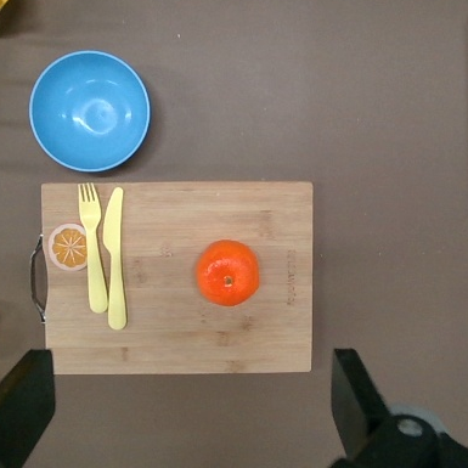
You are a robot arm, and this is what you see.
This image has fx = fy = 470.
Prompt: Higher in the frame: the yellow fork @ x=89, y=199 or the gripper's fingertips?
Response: the yellow fork @ x=89, y=199

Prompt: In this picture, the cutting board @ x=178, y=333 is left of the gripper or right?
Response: left

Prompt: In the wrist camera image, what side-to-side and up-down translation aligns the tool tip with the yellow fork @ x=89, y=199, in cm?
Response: 15.2 to the left, 0.5 up

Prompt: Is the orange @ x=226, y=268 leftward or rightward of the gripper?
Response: right

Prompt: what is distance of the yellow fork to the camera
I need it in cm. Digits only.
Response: 56.6

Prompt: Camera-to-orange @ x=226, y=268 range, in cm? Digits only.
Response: 52.0

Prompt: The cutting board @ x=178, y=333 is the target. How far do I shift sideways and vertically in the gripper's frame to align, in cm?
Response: 4.7 to the left, 16.0 down

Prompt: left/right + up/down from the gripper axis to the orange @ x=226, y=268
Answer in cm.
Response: 1.3 to the right, 6.4 down

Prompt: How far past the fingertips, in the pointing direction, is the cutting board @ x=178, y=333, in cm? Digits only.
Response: 40.2

